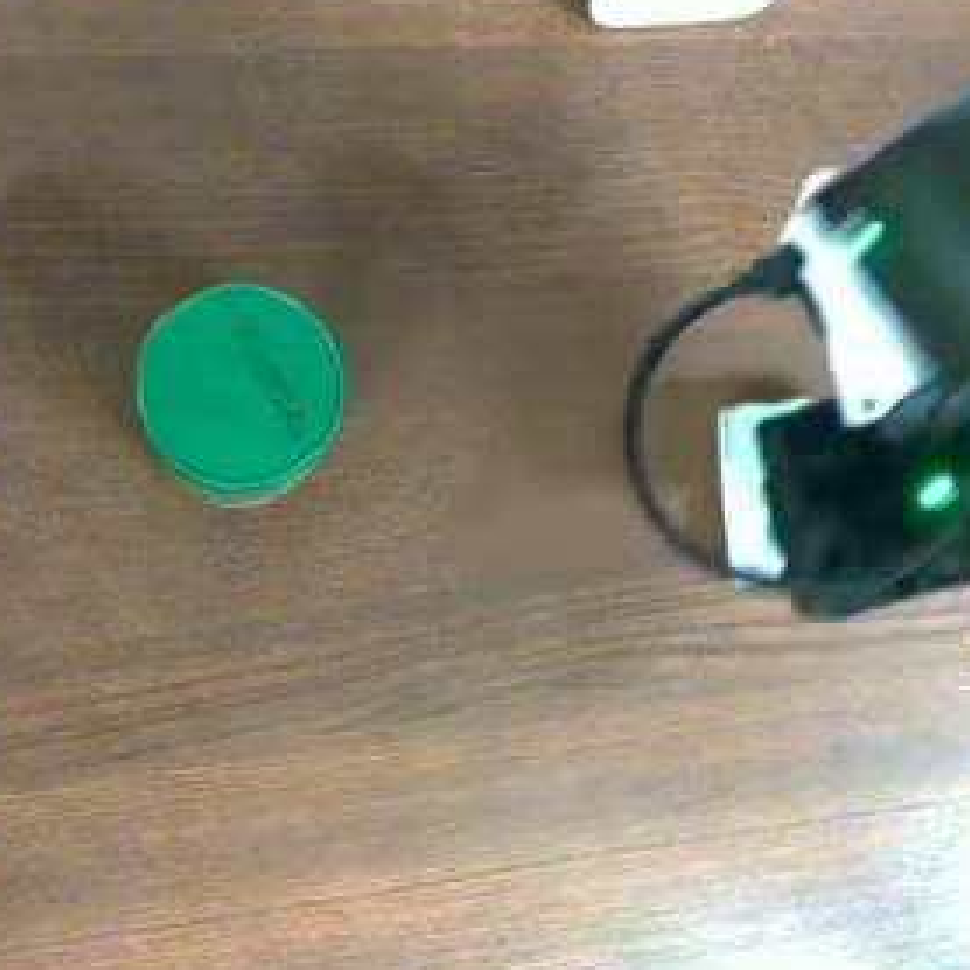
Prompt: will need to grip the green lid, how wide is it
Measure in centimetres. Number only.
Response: 6.4

